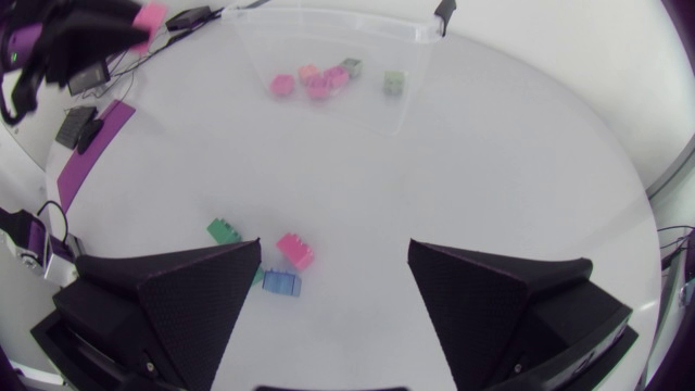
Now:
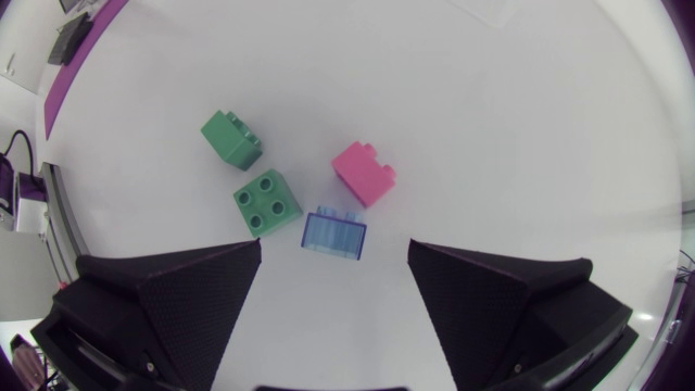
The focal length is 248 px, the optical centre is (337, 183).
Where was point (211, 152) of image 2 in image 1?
[211, 242]
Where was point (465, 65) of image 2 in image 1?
[364, 173]
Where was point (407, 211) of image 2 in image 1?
[326, 269]
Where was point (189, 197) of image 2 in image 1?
hidden
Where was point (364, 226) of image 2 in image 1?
[294, 275]
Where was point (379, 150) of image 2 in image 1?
[304, 237]
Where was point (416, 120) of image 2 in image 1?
[329, 216]
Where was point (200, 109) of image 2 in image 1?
[203, 215]
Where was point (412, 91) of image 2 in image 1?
[327, 198]
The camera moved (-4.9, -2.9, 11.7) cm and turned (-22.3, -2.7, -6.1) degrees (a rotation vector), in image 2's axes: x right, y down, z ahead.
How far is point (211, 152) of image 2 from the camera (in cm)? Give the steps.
Match in image 1: (211, 242)
Lens distortion: too large to triangulate
Depth ≈ 17.2 cm
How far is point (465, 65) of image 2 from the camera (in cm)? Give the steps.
Match in image 1: (364, 173)
Lens distortion: too large to triangulate
Depth ≈ 16.6 cm
